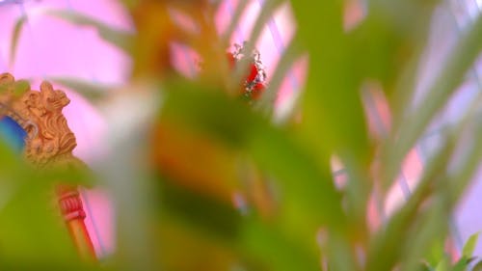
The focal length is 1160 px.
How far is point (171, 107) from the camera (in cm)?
61.7
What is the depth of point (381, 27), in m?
0.63
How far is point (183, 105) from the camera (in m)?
0.62
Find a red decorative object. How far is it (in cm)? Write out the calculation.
Position in the image: (254, 72)
Opposite edges: (239, 44), (258, 98)
Apparent span = sqrt((258 - 239)^2 + (98 - 44)^2) = 57 px
Real span ≈ 12.0 cm
Depth = focal length * real span / apparent span = 1160 * 12.0 / 57 = 244.2 cm
